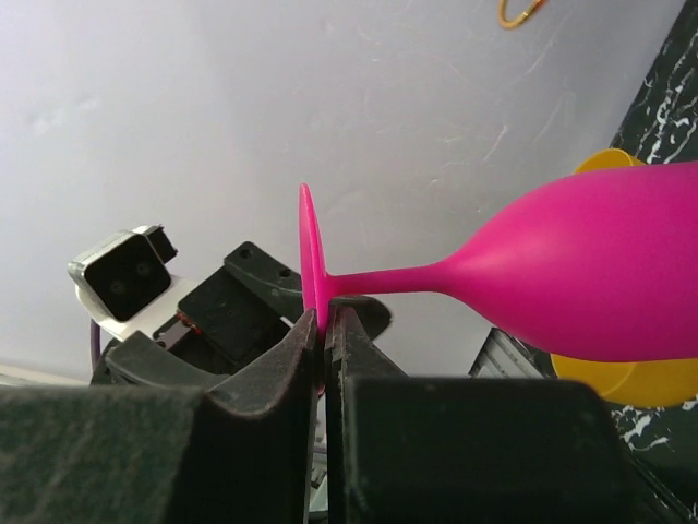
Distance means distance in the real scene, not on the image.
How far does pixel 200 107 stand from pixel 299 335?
20.57 inches

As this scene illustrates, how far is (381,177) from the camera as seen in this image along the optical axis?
0.601 meters

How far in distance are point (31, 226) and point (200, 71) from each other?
31.6 cm

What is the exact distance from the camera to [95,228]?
1.931 feet

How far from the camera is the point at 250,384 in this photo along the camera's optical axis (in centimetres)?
7.8

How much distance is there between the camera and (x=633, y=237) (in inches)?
5.22

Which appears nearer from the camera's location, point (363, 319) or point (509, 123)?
point (363, 319)

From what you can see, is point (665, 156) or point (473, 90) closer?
point (665, 156)

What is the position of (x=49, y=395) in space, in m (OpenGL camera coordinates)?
(-0.024, -0.010, -0.033)

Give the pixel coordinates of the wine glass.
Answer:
(589,273)

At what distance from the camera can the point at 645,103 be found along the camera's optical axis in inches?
21.66

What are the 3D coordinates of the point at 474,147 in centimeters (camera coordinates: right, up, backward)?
(17.6, 16.6, -60.1)

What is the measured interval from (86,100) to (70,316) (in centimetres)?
30.8

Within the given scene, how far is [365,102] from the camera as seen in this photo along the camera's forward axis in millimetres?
565

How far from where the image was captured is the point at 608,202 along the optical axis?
5.54 inches

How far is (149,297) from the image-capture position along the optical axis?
0.256 meters

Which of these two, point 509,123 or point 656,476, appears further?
point 509,123

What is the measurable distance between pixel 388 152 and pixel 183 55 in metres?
0.287
